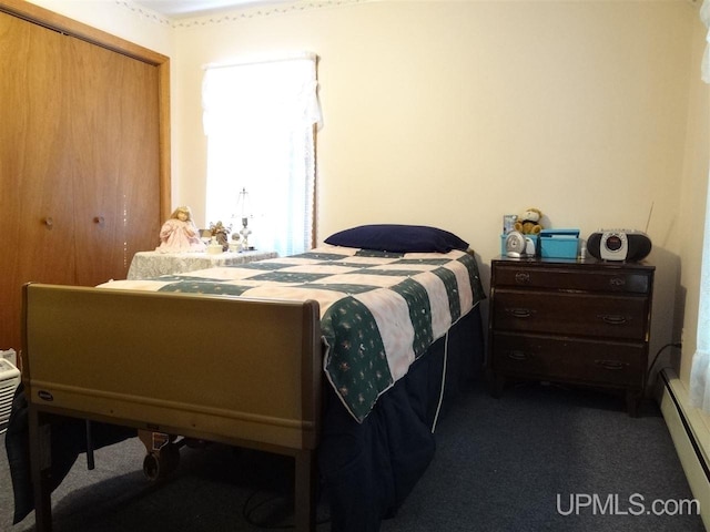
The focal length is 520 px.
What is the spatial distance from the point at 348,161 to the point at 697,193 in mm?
1849

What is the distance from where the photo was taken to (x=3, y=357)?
236 cm

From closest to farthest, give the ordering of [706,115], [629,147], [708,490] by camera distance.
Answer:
[708,490] → [706,115] → [629,147]

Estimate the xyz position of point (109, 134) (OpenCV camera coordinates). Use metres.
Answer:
(-1.50, -0.80, 3.16)

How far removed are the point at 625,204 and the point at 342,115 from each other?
1.70 meters

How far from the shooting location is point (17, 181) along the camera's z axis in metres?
2.66

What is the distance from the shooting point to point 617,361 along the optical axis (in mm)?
2324

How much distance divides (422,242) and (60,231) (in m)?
2.01

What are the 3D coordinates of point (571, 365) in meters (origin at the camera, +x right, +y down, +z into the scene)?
(1.00, 0.46, 2.39)

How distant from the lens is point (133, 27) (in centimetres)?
329

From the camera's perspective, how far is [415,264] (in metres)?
2.44

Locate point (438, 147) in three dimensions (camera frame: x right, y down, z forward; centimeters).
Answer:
(49, -69, 304)

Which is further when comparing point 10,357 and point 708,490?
point 10,357

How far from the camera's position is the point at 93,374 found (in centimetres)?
136

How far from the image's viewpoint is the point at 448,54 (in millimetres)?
2980

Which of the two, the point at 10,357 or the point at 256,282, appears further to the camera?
the point at 10,357

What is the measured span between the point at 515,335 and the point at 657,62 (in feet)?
5.06

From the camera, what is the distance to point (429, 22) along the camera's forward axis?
9.84 feet

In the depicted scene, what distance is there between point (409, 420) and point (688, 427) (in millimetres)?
1115

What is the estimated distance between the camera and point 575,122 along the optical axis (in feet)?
9.05

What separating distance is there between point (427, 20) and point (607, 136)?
1.20 metres

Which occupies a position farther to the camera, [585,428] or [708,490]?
[585,428]

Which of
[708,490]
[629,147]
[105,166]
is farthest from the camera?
[105,166]
